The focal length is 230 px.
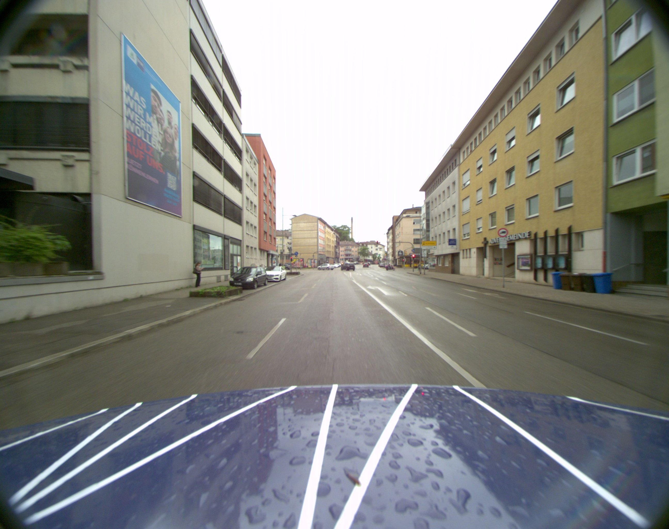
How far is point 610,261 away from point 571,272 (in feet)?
6.56

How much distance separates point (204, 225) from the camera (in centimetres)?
1658

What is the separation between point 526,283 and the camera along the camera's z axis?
16637mm

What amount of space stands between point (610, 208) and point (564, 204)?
4246 mm

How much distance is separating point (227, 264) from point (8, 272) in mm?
15055

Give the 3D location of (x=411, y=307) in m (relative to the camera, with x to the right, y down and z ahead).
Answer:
(2.75, 1.47, 8.54)

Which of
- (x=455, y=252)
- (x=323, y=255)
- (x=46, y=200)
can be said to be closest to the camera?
(x=46, y=200)

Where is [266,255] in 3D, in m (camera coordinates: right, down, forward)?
(-10.57, -1.71, 35.83)

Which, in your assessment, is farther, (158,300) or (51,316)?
(158,300)

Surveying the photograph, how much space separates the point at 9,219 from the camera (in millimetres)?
7104

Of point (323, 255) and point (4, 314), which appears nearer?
point (4, 314)

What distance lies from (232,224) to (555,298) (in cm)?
2347

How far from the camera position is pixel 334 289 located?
15.2 m

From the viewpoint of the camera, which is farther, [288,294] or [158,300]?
[288,294]

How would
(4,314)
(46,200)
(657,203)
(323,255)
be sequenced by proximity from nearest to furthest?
(4,314)
(46,200)
(657,203)
(323,255)

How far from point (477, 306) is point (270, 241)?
3288cm

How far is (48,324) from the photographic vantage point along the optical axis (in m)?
6.53

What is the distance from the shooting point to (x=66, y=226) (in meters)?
8.07

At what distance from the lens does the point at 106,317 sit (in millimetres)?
7330

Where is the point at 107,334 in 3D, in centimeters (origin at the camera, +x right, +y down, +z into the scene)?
(-555, 163, 571)

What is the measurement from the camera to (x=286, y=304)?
10196 mm

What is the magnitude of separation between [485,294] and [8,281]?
60.5 ft

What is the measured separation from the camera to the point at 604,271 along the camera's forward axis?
1114 centimetres
